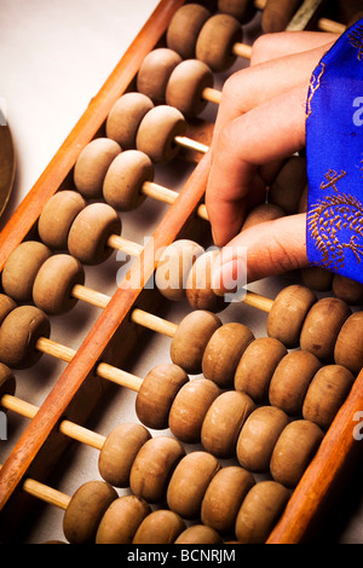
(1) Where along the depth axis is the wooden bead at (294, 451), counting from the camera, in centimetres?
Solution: Around 40.1 cm.
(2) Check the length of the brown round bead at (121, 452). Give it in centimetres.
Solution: Around 2.2 cm.
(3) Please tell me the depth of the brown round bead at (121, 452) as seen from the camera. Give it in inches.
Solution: Around 16.5 in.
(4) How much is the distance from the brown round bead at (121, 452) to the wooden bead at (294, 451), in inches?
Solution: Around 2.3 in.
